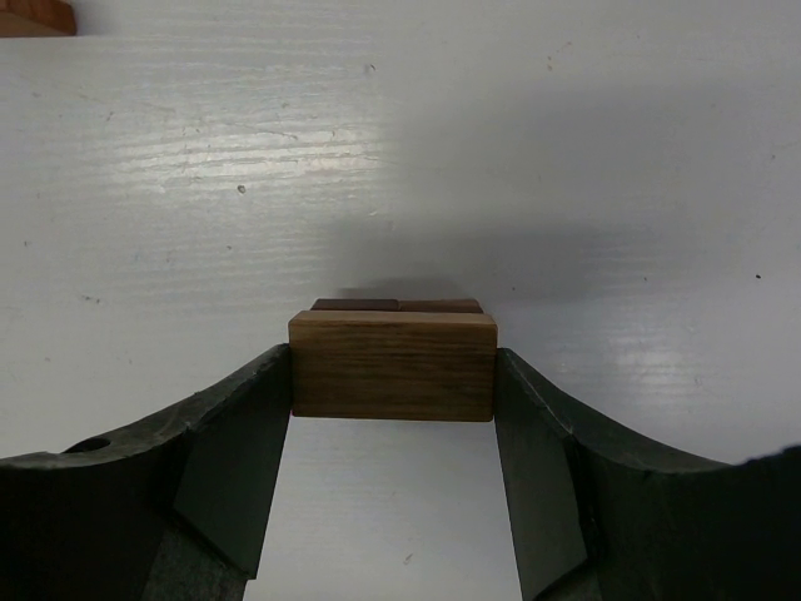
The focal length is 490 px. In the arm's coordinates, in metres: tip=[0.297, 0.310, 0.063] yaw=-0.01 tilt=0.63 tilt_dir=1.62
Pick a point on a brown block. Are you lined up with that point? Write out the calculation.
Brown block: pixel (392, 366)
Where the gripper would land if lowered vertically: (392, 360)
Error right in the image ≈ 0.001 m
Error up in the image ≈ 0.001 m
Image right, in the arm's axes = (cos(yaw), sin(yaw)) = (cos(-0.01), sin(-0.01)) = (1.000, -0.010)
Image up, in the arm's axes = (-sin(yaw), cos(yaw)) = (0.010, 1.000)
Move = error right * image right + error up * image up = 0.001 * (1.000, -0.010) + 0.001 * (0.010, 1.000) = (0.001, 0.001) m
Target = tip + move = (0.297, 0.310) + (0.001, 0.001) = (0.298, 0.311) m
Distance to move = sqrt(0.001^2 + 0.001^2) = 0.001 m
Lined up (within 0.02 m)? 0.001 < 0.02, so yes
